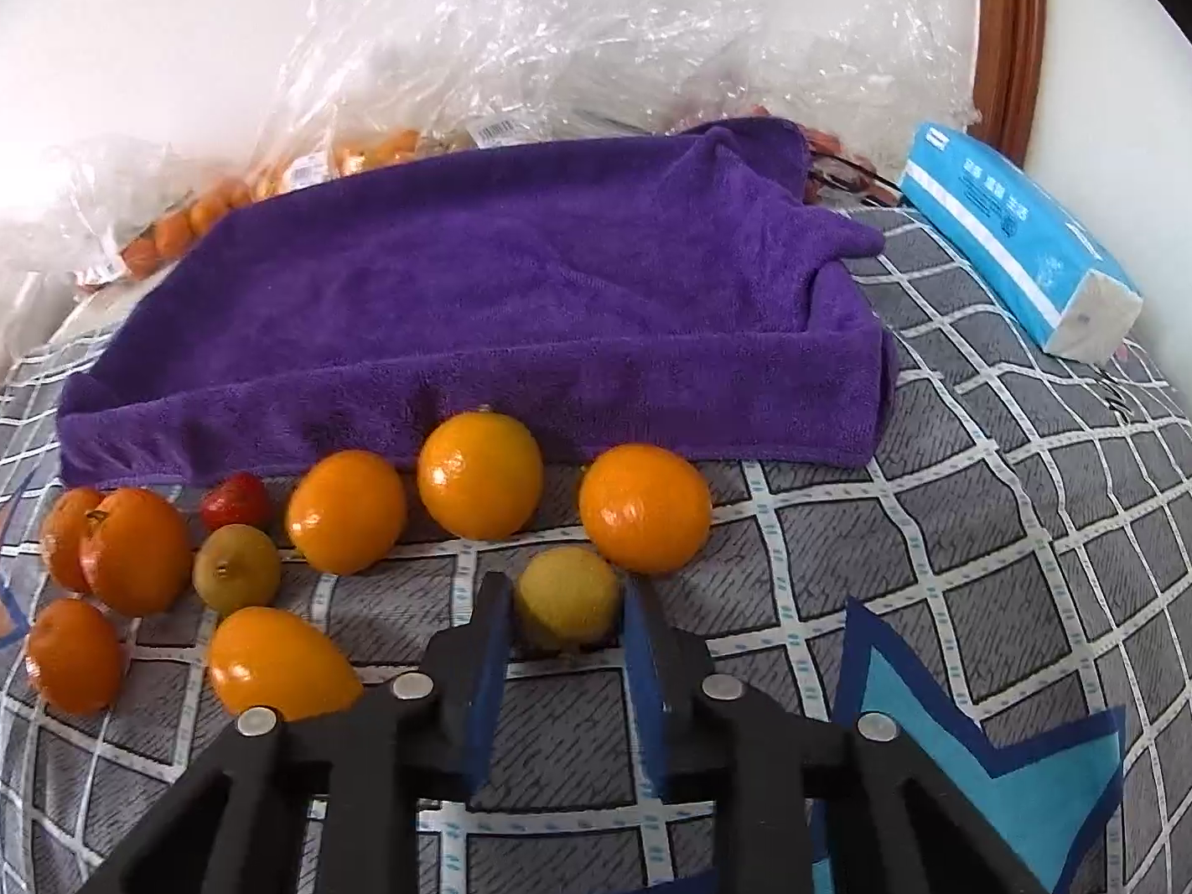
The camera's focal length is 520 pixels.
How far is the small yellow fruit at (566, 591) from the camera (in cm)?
12.0
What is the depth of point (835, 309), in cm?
14.8
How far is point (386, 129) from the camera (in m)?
0.32
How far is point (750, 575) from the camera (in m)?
0.13
